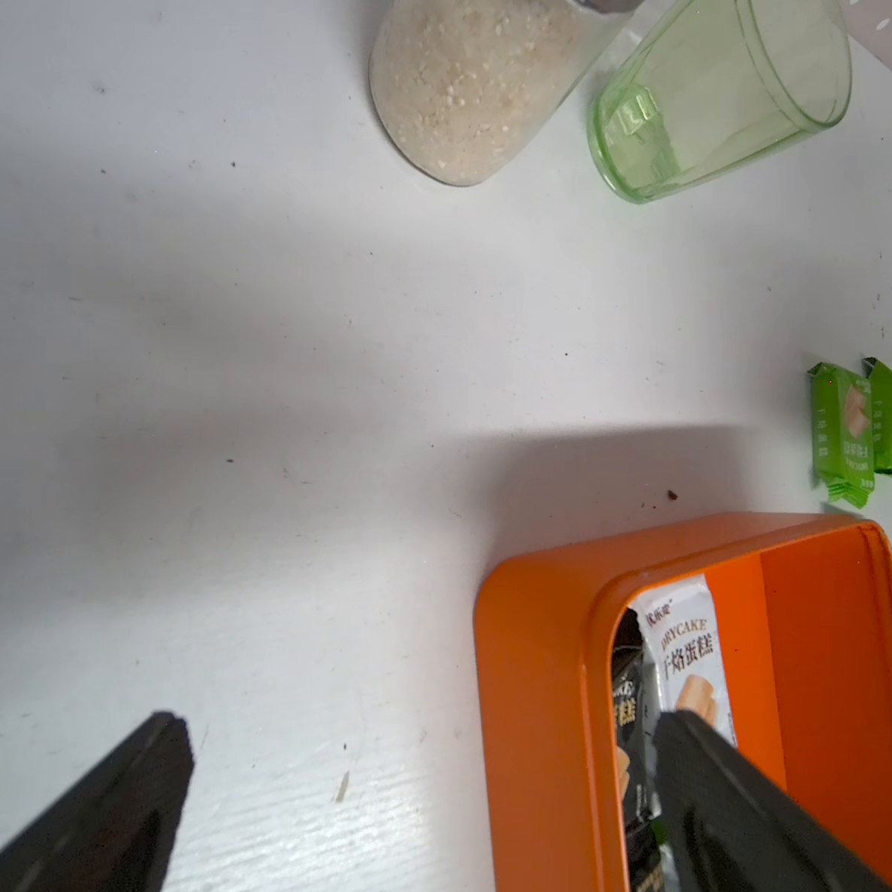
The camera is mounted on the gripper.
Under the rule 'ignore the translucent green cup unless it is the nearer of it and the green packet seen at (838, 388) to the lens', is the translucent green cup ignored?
No

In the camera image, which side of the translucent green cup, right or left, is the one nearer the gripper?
Left

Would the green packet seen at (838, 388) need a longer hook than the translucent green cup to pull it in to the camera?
Yes

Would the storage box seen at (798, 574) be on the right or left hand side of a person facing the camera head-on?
Left

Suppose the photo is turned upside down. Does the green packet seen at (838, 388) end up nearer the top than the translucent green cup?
Yes

